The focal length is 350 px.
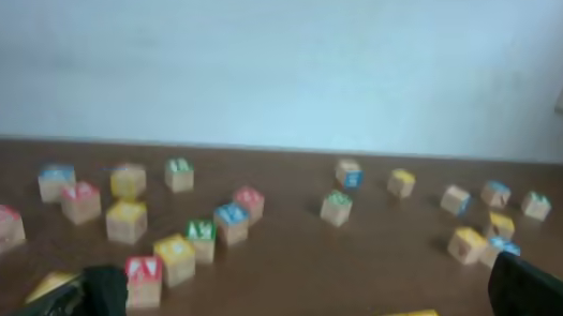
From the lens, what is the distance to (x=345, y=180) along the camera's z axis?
566mm

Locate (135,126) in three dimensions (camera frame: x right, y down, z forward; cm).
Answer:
(-24.3, -5.2, 59.2)

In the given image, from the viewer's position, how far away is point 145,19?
1.713 ft

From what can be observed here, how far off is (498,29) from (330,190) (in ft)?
1.514

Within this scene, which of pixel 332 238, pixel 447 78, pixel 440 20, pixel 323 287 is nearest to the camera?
pixel 323 287

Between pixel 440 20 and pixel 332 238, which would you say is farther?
pixel 440 20

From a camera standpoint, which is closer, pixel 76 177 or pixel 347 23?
pixel 76 177

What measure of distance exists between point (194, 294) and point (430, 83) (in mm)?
575

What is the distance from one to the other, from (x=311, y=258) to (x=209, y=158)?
271 mm

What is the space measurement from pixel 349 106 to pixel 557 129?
1.817ft

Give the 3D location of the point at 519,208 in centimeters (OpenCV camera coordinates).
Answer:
(41.7, 8.8, 58.5)

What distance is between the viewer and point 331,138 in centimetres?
68.2

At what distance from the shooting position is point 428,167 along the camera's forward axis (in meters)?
0.694

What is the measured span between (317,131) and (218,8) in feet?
0.912

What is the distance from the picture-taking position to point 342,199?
0.471 meters

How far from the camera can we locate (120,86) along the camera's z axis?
1.828ft

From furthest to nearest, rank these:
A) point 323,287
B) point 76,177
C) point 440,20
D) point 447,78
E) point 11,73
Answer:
point 447,78 → point 440,20 → point 11,73 → point 76,177 → point 323,287

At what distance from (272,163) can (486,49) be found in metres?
0.476

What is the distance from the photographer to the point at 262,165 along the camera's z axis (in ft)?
1.946

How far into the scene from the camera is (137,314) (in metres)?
0.306

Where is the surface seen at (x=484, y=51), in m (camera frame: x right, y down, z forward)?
(0.400, -0.209, 0.663)

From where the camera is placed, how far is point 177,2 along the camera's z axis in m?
0.520

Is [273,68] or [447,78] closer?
[273,68]
